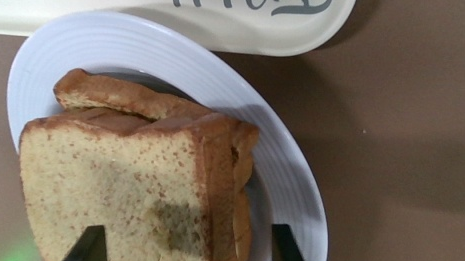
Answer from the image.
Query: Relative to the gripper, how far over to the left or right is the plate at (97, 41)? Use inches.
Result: 2 inches to the left
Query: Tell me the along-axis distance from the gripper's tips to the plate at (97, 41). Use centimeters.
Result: 4 centimeters
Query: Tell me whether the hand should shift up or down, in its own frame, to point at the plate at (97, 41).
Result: up
